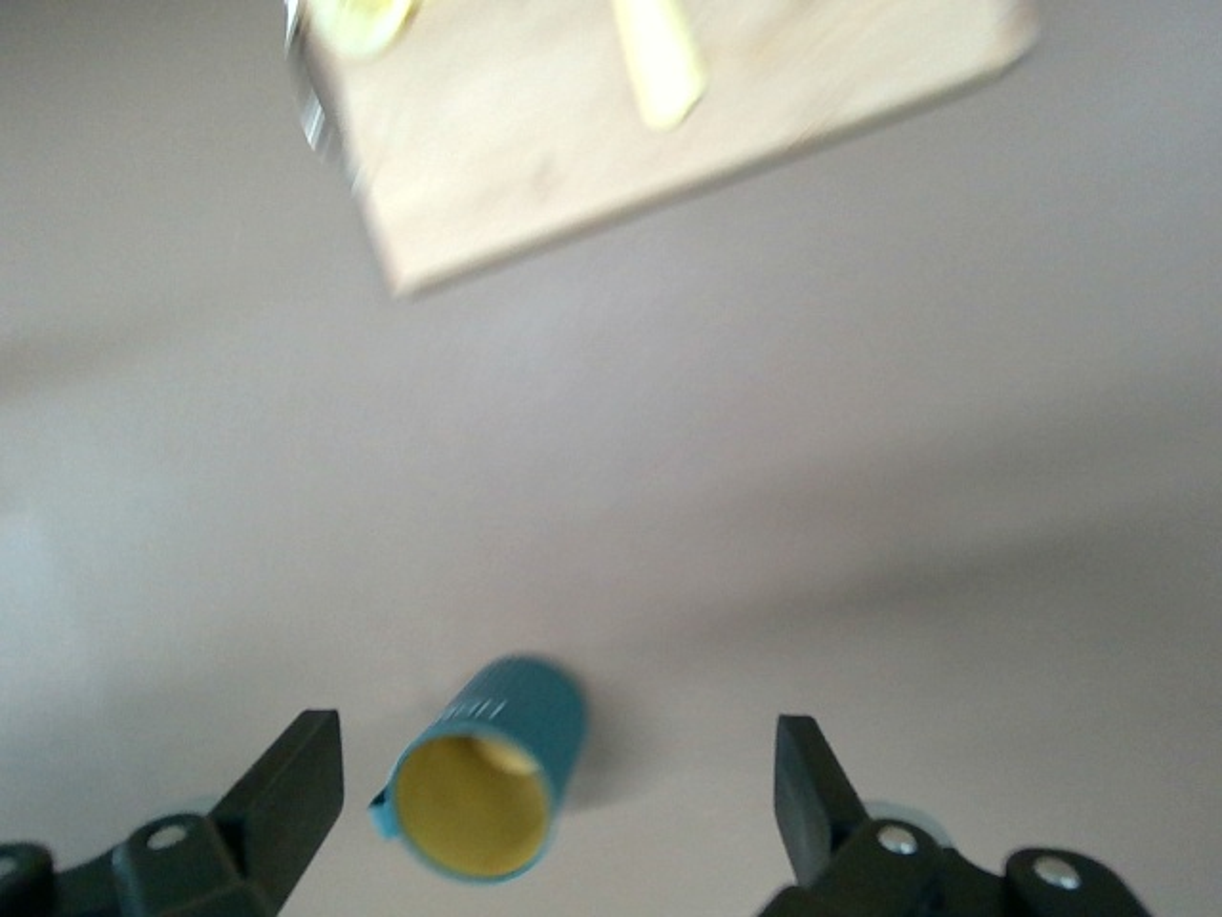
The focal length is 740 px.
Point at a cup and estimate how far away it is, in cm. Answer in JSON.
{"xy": [472, 793], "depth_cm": 39.5}
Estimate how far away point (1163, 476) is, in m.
0.364
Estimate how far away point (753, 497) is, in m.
0.399
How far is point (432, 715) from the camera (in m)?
0.446
